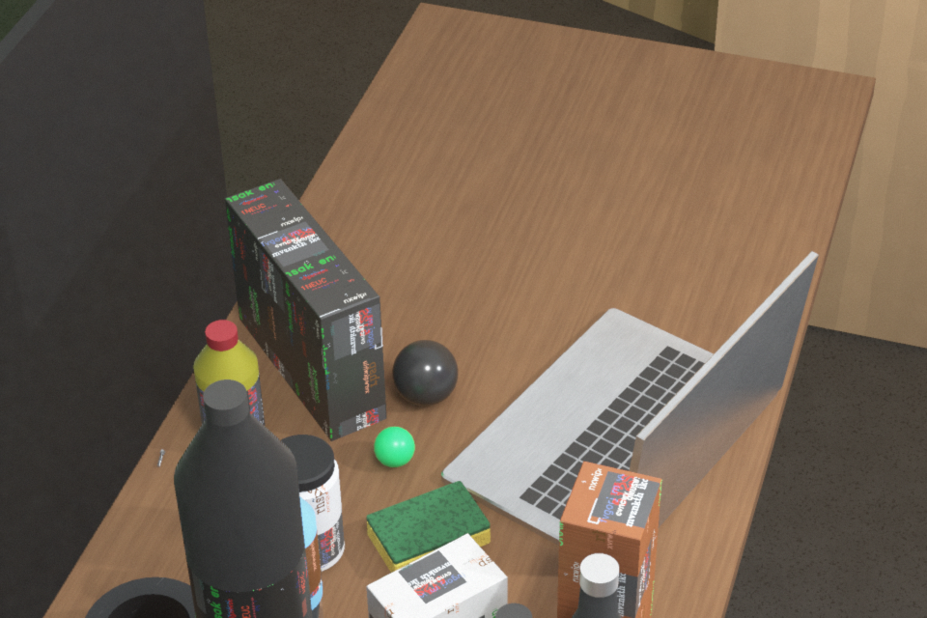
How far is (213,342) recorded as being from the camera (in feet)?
6.084

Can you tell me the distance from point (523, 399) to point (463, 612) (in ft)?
1.358

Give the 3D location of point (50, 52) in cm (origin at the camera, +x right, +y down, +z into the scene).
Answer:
(-47.8, -29.7, 227.5)

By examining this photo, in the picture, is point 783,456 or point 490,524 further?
point 783,456

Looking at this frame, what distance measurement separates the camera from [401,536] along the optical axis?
182.1 centimetres

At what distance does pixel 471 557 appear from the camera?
63.80 inches

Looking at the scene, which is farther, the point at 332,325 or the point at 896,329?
the point at 896,329

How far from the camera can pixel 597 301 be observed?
2103 millimetres

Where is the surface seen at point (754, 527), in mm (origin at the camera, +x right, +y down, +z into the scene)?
(462, 347, 3119)

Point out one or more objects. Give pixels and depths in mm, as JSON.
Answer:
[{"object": "laptop", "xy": [621, 399], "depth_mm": 1974}]

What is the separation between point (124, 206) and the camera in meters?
2.554

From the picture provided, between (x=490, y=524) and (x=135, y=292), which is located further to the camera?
(x=135, y=292)

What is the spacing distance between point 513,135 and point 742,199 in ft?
0.940

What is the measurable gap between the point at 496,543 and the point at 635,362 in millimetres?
275

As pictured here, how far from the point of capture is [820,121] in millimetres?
2339

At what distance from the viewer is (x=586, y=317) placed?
6.840 feet

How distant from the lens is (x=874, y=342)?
135.34 inches

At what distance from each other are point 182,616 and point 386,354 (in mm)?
409
